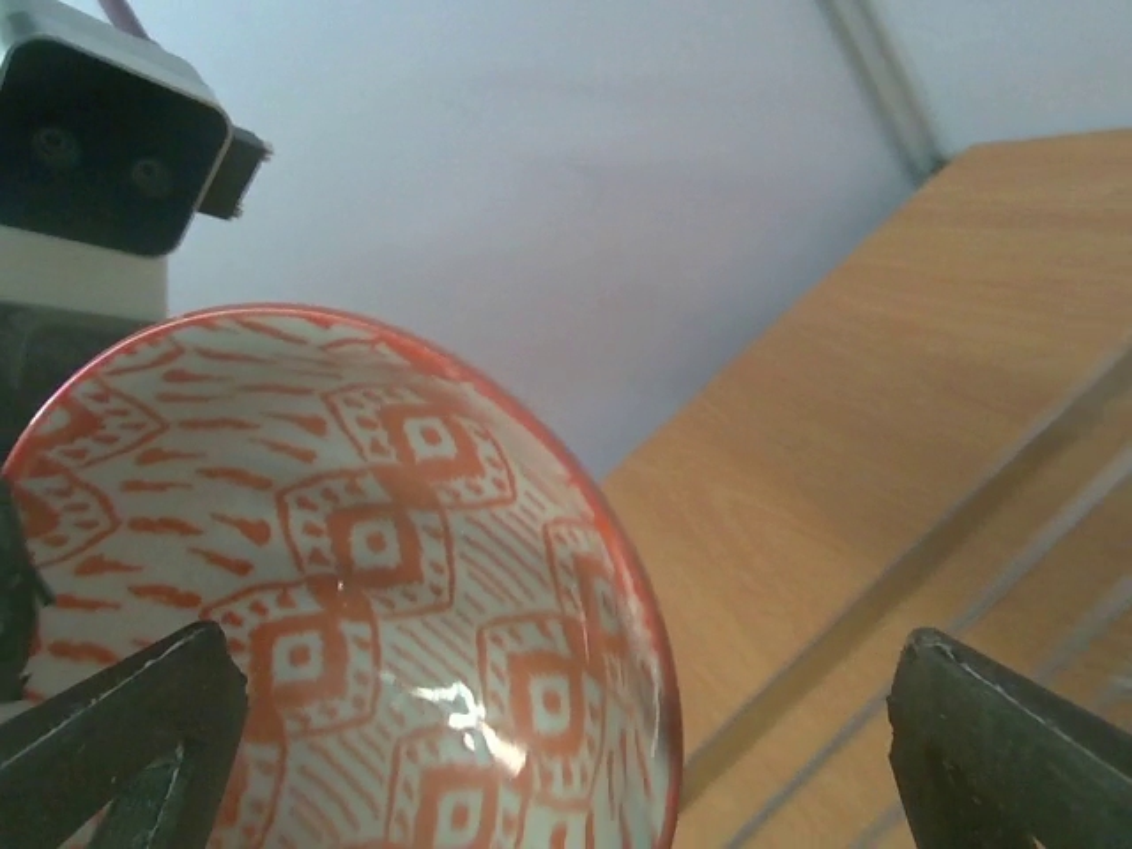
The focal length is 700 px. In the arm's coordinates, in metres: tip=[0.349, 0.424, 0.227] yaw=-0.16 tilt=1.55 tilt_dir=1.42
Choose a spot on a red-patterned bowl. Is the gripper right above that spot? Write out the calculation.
Red-patterned bowl: at (296, 476)
Spot straight below the gripper: below the picture
Error right in the picture: about -0.035 m
Error up in the picture: about 0.038 m
Picture right, in the arm's axes = (cos(yaw), sin(yaw)) = (cos(-0.16), sin(-0.16)) = (0.987, -0.159)
Picture up, in the arm's axes = (-sin(yaw), cos(yaw)) = (0.159, 0.987)
Move = error right * picture right + error up * picture up = -0.035 * (0.987, -0.159) + 0.038 * (0.159, 0.987) = (-0.029, 0.043) m
Target = tip + move = (0.349, 0.424) + (-0.029, 0.043) = (0.320, 0.467) m
Distance to move = sqrt((-0.029)^2 + 0.043^2) = 0.052 m
Lined up (within 0.02 m)? 0.052 >= 0.02, so no
